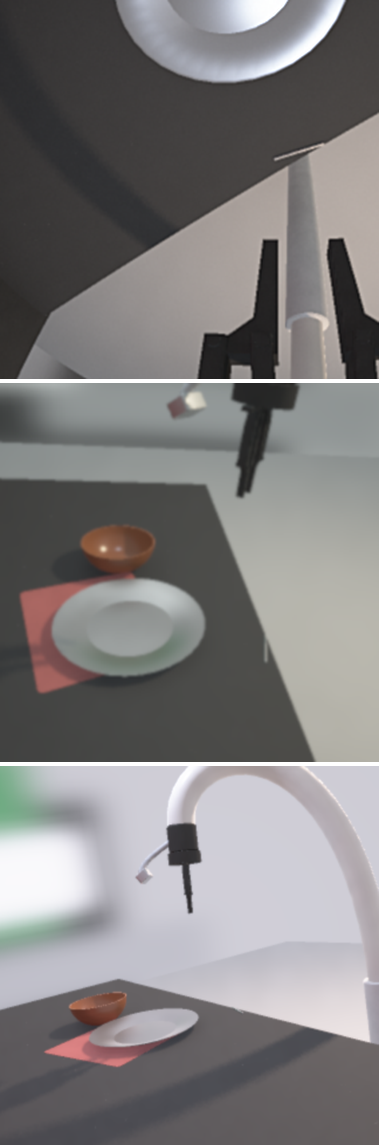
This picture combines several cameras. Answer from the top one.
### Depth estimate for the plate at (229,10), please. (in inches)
11.9 in

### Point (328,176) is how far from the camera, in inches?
46.7 in

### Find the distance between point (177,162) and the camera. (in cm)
43.3 cm

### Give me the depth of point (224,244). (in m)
1.552 m

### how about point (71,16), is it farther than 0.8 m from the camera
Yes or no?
no

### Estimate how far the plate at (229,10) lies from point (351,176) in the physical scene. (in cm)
107.8 cm

